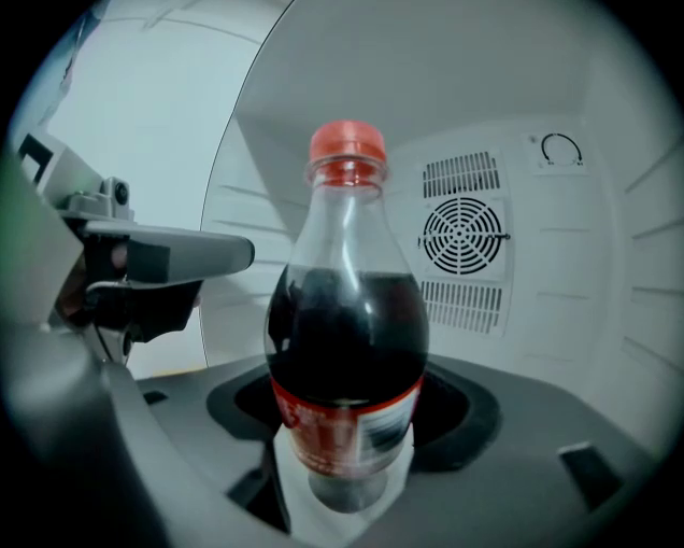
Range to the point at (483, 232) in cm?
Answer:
Looks like 12.1 centimeters.
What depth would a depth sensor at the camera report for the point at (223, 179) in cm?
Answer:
I'd estimate 14.2 centimeters.
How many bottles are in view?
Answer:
There is one bottle.
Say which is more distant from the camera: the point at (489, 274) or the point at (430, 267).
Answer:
The point at (430, 267), it's more distant.
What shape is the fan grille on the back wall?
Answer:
The fan grille is round.
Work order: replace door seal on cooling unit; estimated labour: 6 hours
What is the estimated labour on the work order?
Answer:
6 hours
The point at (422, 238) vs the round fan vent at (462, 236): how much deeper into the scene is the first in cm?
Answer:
3.9 centimeters behind.
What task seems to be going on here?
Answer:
Handling a drink in a fridge
